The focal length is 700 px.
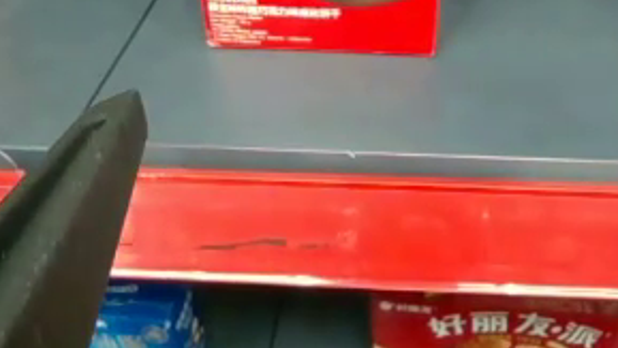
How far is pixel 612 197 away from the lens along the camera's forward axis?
0.232m

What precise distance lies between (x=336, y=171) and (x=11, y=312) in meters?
0.175

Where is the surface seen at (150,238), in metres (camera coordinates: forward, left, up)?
(0.264, 0.057, -0.023)

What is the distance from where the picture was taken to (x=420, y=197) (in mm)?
243

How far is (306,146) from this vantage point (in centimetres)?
25.4

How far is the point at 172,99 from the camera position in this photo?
28.5 centimetres

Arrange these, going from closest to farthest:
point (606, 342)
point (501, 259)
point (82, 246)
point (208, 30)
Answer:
1. point (82, 246)
2. point (501, 259)
3. point (208, 30)
4. point (606, 342)

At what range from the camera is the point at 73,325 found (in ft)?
0.327

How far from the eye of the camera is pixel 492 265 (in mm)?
246

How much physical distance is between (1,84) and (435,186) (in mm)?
186

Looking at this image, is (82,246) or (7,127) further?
(7,127)

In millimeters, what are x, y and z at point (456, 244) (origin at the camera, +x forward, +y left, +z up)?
(246, -53, -25)

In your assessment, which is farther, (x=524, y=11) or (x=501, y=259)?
(x=524, y=11)

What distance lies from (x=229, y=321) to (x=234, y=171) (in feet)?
1.567

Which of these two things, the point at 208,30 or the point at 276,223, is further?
the point at 208,30

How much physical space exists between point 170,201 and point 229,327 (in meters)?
0.466

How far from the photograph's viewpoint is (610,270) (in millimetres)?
240

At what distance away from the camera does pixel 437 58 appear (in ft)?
0.980

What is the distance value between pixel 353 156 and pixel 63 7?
187 millimetres

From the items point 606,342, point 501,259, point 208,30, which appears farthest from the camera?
point 606,342

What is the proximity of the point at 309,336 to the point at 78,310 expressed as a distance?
1.985 ft

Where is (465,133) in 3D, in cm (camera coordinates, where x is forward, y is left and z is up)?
(25.4, -5.8, 1.5)

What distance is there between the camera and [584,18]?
318 millimetres
